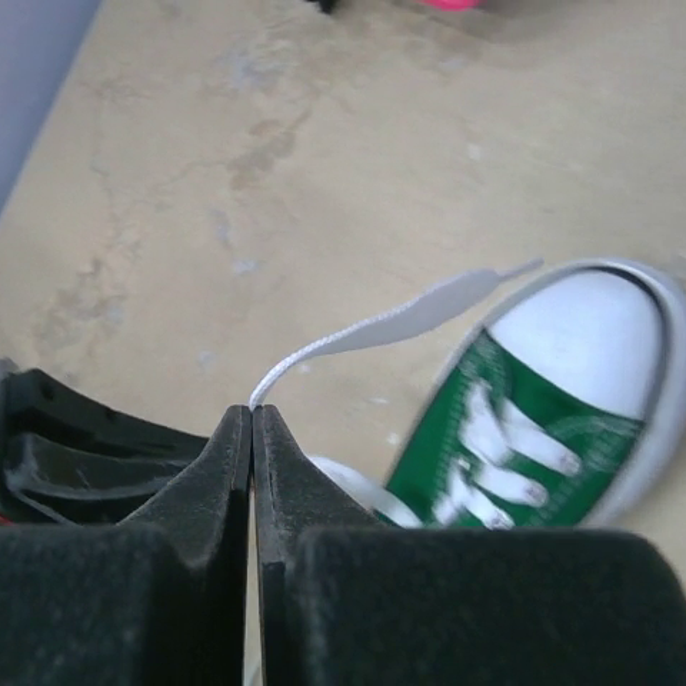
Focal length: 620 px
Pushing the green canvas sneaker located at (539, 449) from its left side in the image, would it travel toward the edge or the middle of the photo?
the edge
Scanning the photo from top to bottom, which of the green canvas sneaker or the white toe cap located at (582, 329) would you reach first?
the white toe cap
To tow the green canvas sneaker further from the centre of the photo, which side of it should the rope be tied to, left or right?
right
